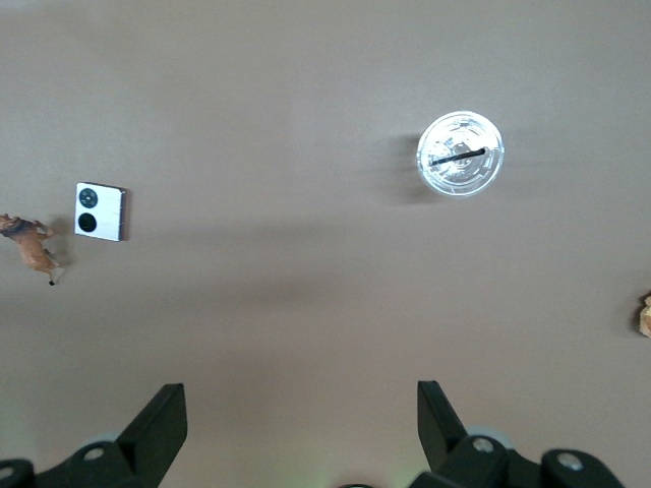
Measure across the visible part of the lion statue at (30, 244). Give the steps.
True span ~ 6.4 cm
Edge pixels: (20, 255), (47, 228)
Span in the image = sqrt((47 - 20)**2 + (255 - 228)**2) = 38 px
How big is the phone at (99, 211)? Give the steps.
True span ~ 8.6 cm
Edge pixels: (98, 238), (101, 185)
Span in the image = sqrt((101 - 98)**2 + (238 - 185)**2) = 53 px
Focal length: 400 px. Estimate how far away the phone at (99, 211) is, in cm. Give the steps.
Distance from the camera = focal length * true span / span in the image = 400 * 8.6 / 53 = 64.9 cm
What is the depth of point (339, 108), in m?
0.585
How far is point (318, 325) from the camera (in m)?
0.652
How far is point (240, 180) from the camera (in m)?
0.617
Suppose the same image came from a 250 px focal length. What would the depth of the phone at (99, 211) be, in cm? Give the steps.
Distance from the camera = focal length * true span / span in the image = 250 * 8.6 / 53 = 40.6 cm
